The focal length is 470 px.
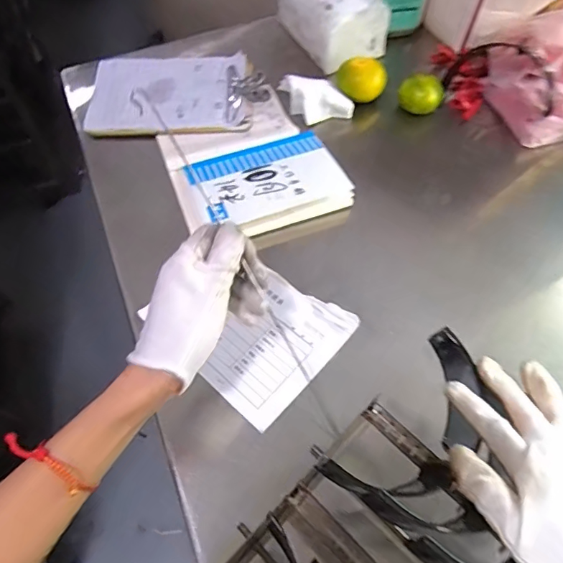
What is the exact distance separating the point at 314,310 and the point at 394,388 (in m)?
0.138

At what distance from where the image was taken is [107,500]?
3.678 feet

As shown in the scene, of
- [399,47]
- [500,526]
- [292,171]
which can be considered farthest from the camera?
[399,47]

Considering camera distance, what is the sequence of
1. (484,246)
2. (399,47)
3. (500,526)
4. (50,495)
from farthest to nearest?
(484,246), (399,47), (50,495), (500,526)

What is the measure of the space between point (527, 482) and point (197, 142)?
1.644 feet

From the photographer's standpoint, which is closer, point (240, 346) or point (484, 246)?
point (240, 346)

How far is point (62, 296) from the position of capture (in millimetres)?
1499

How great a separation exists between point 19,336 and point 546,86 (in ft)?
4.860

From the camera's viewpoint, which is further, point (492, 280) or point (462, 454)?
point (492, 280)

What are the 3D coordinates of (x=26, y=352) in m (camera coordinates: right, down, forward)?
(-0.805, 0.224, 1.490)

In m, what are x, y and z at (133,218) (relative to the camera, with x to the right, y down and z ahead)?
(-0.163, -0.069, 0.518)

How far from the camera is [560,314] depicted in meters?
0.764

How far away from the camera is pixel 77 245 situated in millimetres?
1531

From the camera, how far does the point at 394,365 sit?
53.6cm

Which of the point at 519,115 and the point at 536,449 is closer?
the point at 536,449

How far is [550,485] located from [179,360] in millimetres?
243

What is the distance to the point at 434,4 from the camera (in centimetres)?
69.9

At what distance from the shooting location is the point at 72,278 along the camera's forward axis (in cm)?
152.0

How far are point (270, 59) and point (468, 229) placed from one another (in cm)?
43.3

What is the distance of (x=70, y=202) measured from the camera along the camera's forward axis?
1534mm

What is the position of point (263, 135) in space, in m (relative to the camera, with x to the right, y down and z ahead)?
(-0.023, -0.188, 0.607)

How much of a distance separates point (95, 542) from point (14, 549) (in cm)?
94.9

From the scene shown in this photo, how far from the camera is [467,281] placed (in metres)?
0.830
